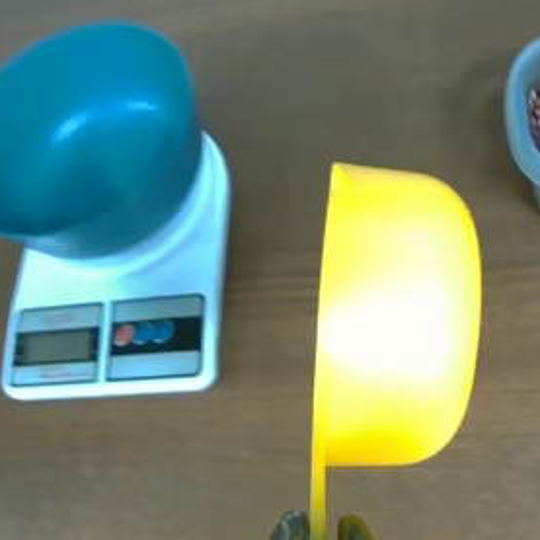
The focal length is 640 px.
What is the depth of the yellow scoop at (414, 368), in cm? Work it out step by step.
Actual size ≈ 2.6 cm
Opposite edges: (317, 362), (472, 372)
Size in the image = √((472 - 317)² + (372 - 362)²) = 155 px
Depth = focal length · actual size / size in the image = 640 · 2.6 / 155 = 10.7 cm
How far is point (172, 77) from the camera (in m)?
0.42
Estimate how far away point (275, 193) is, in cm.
47.0
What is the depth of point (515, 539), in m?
0.34
